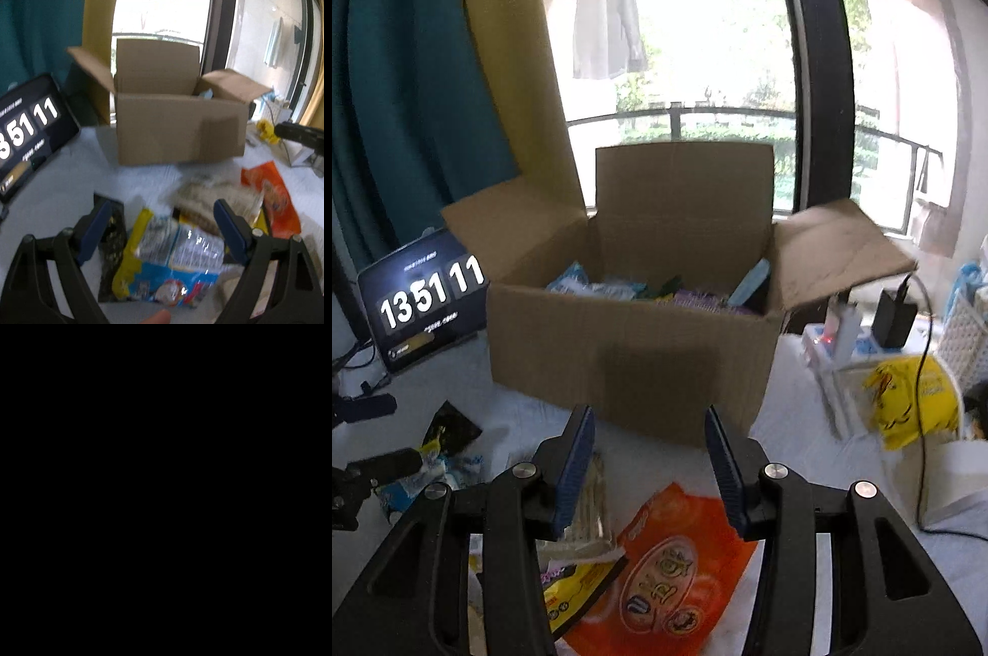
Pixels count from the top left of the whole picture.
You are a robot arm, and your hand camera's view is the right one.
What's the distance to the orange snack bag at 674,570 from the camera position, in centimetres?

14.6 centimetres

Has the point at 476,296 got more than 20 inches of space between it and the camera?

Nope

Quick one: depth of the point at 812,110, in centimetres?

28.2 centimetres

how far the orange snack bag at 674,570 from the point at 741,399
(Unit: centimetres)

13.1 centimetres

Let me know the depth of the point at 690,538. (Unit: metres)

0.162 metres

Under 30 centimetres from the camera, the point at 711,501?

Yep

